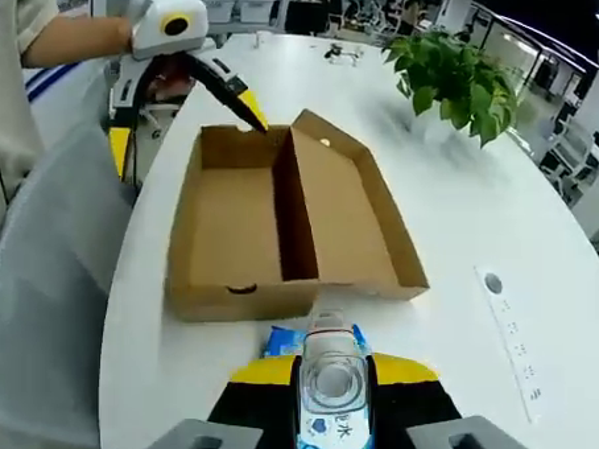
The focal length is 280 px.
3D distance between the long white strip seen at (511,332) and the potted plant seen at (458,81) (cm): 52.8
camera range to the potted plant seen at (458,81) (cm): 48.9
the box seen at (227,226) depth estimate (cm): 40.6
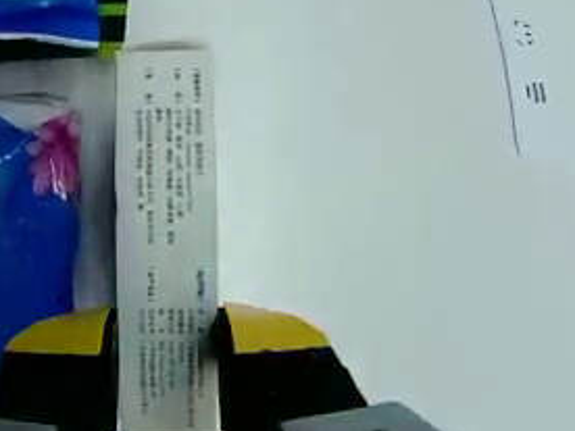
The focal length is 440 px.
3D distance between the table seen at (373,84) and the slim white carton seen at (167,250) (cm): 14.3
camera range to the table seen at (373,84) (cm): 21.2
the slim white carton seen at (167,250) depth estimate (cm): 11.6
